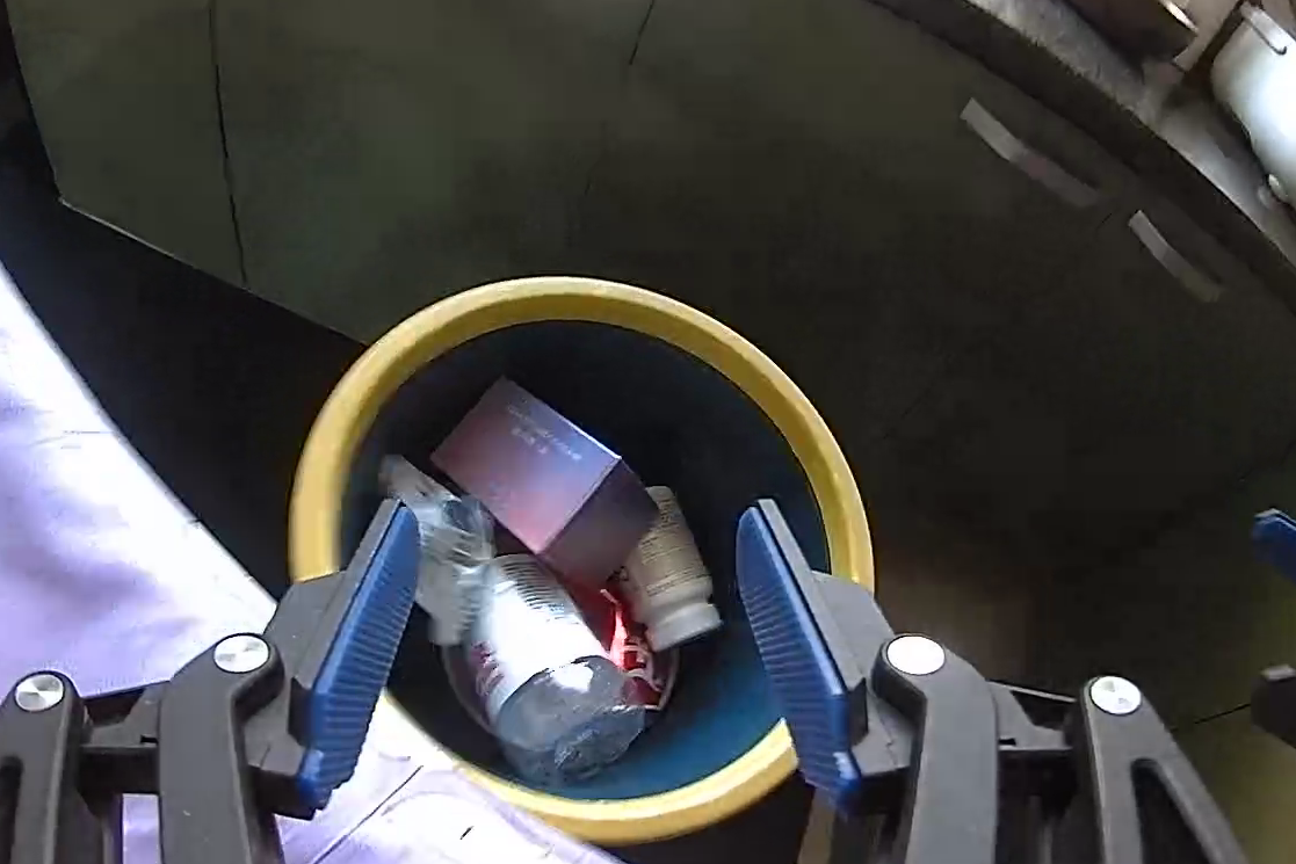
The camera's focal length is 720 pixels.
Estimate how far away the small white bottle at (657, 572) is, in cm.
37.2
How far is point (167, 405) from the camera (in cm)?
83.8
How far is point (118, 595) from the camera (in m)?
0.156
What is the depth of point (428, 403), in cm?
30.2
